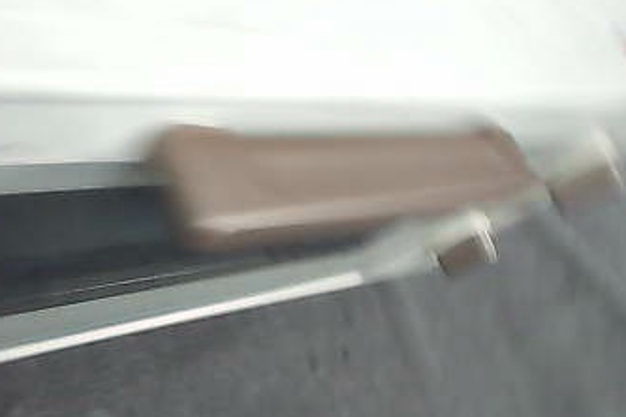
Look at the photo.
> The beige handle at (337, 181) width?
2.6 centimeters
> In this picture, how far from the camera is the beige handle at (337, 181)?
20.9 centimeters
